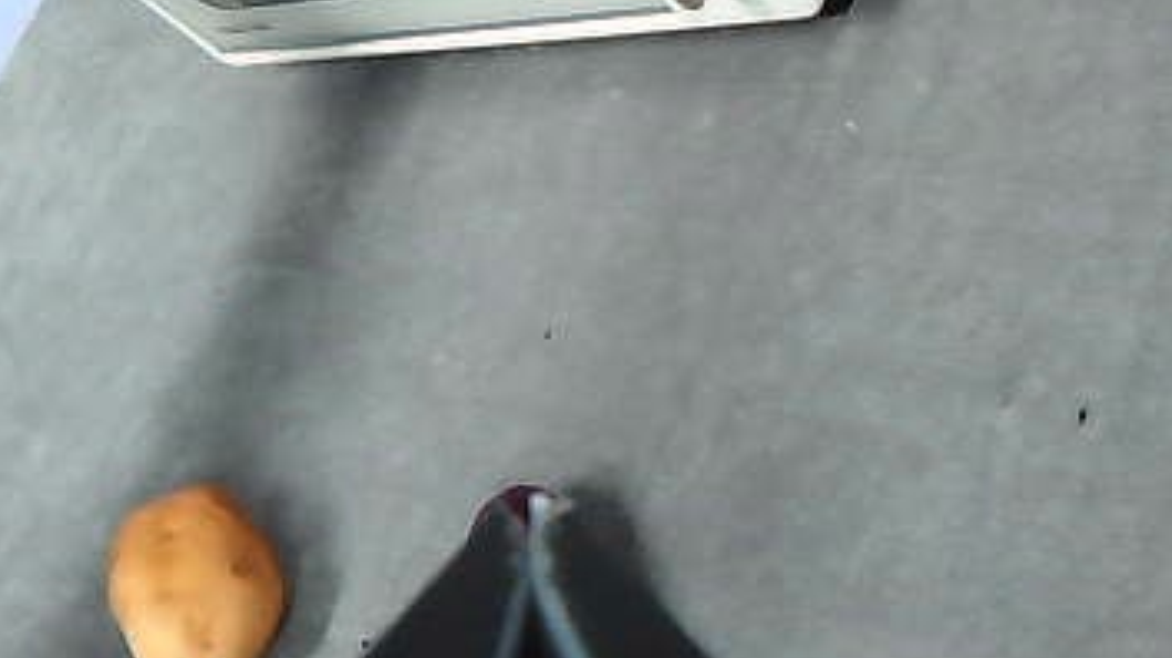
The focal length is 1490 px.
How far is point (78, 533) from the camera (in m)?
0.71
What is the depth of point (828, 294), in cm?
52.0
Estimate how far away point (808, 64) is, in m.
0.58
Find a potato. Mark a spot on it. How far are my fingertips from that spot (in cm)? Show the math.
Where the fingertips would meet: pixel (542, 542), depth: about 13.4 cm
Potato: pixel (197, 589), depth: about 56.9 cm
Forward = object depth - fingertip depth = 56.9 - 13.4 = 43.5 cm
Right of the fingertips: about -13.2 cm
Down from the fingertips: about 10.2 cm
Distance = sqrt(forward^2 + right^2 + down^2) = sqrt(43.5^2 + (-13.2)^2 + 10.2^2) = 46.6 cm
